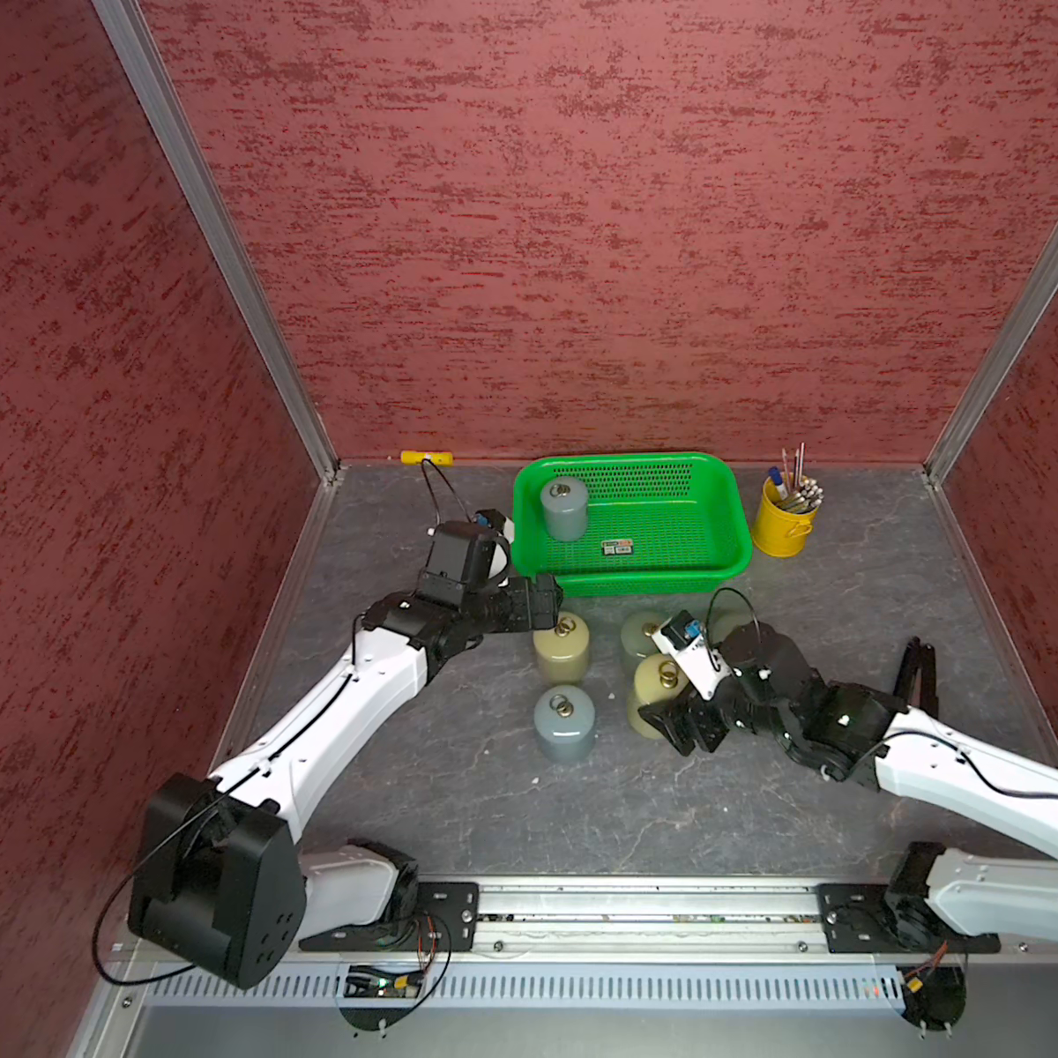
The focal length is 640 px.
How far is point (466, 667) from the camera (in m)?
0.96
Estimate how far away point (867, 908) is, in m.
0.75
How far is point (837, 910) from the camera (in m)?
0.75
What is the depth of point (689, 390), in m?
1.13
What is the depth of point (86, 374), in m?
0.69
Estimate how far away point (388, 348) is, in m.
1.07
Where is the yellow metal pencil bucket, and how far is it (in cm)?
(781, 532), 104.8 cm
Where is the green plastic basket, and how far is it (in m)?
(660, 524), 1.144 m
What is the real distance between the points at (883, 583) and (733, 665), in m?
0.59
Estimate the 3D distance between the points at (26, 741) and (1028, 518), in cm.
131.8
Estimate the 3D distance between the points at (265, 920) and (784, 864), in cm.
60.9
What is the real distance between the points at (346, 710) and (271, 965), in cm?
17.0
